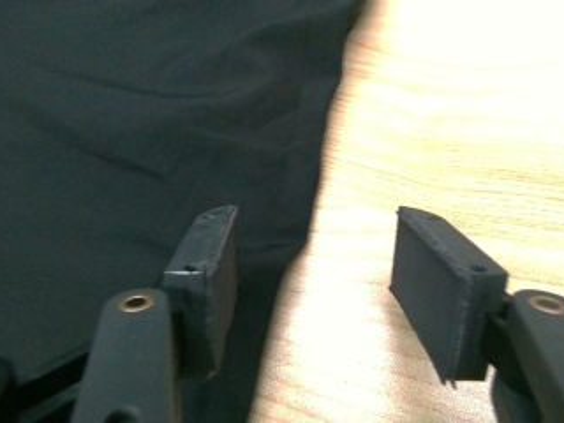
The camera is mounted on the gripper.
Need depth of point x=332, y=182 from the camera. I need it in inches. Depth: 5.8 in.
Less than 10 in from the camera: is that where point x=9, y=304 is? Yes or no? yes
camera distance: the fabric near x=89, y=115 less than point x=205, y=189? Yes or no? no
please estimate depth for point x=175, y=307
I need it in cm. Point x=175, y=307 sits about 7.3 cm away.
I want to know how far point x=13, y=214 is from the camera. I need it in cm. 16.0 cm from the camera.
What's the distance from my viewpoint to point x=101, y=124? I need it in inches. Depth: 6.9 in.
